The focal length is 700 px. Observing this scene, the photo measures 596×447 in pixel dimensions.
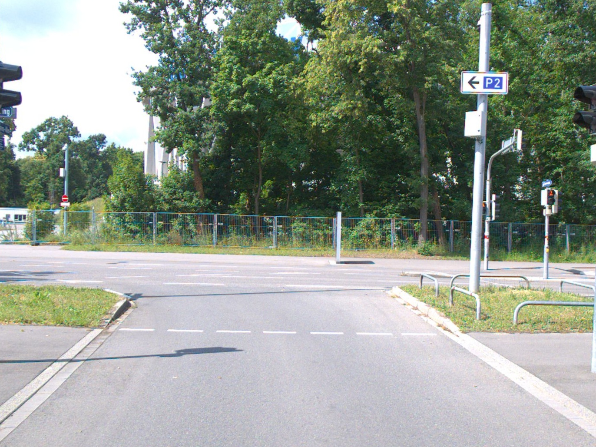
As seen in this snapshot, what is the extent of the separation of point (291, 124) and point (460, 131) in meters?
10.6

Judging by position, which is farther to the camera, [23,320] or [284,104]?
[284,104]

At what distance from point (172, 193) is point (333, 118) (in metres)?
10.9

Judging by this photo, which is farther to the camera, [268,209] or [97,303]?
[268,209]

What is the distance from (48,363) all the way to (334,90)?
3493 centimetres

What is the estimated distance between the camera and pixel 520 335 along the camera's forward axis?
10.0 meters

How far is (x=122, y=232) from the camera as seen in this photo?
42487mm

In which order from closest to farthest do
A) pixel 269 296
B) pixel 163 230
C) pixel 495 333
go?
pixel 495 333 → pixel 269 296 → pixel 163 230

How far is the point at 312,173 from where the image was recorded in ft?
178

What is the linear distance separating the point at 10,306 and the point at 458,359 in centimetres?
736

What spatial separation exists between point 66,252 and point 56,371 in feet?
103

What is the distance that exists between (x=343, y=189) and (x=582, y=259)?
14543mm

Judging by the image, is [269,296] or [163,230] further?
[163,230]

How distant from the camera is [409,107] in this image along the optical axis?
1455 inches

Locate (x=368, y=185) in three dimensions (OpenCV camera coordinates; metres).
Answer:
(4.77, -2.44, 47.53)

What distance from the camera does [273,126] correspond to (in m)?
42.1

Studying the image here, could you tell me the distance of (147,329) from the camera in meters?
10.4

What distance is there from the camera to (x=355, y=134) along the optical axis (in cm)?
4285

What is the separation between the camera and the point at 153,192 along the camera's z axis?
43.4m

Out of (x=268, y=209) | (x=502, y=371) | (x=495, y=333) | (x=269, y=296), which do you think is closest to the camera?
(x=502, y=371)

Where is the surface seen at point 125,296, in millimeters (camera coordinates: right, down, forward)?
(-3523, 1413, 14454)

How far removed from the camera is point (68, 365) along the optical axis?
7704mm

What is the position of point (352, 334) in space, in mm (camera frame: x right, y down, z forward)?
(791, 1538, 10123)
